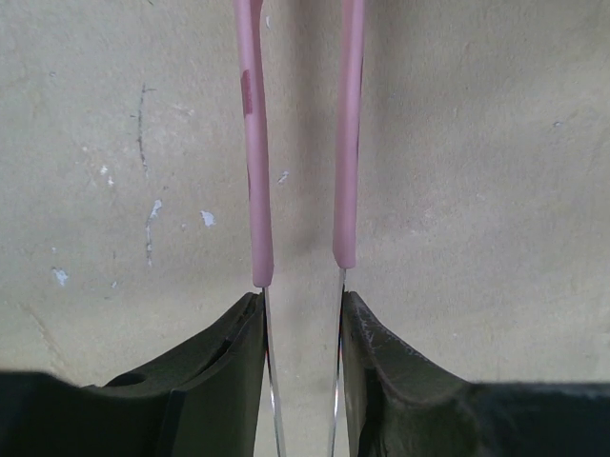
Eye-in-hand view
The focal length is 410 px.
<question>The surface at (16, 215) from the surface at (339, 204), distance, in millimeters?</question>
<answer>135 millimeters.</answer>
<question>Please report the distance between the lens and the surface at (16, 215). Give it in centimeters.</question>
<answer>17.5 centimeters.</answer>
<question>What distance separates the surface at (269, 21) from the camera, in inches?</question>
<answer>6.0 inches.</answer>
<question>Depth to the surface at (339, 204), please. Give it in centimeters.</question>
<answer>17.6 centimeters.</answer>
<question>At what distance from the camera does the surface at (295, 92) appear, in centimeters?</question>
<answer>16.1 centimeters.</answer>
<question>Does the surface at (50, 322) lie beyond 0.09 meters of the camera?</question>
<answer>Yes.</answer>
